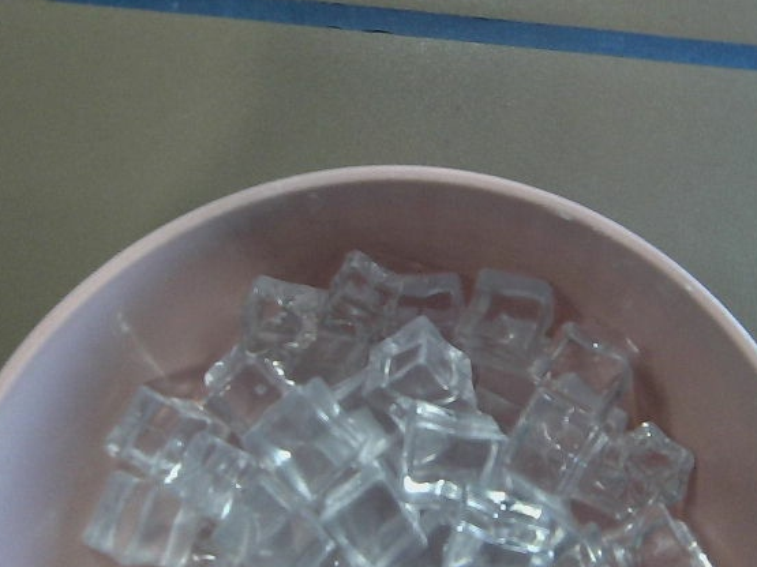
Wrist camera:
<question>Tell me how wide the ice at [141, 525] is.
a) 2.9 cm
b) 6.1 cm</question>
<answer>a</answer>
